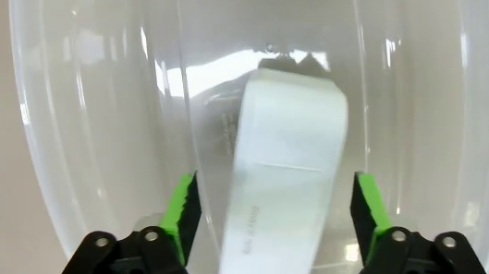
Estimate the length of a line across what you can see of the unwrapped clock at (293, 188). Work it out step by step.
Physical size: about 4.8 cm
Opposite edges: (232, 179), (331, 195)
Size in the image = sqrt((331 - 232)^2 + (195 - 179)^2) = 100 px
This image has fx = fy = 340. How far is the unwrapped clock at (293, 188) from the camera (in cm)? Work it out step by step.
Distance = focal length * physical size / size in the image = 340 * 4.8 / 100 = 16.3 cm
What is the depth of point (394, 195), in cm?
22.4
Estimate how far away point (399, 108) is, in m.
0.21
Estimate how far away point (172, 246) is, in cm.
8.9
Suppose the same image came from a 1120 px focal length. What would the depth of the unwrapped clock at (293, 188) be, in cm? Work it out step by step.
Distance = focal length * physical size / size in the image = 1120 * 4.8 / 100 = 53.8 cm
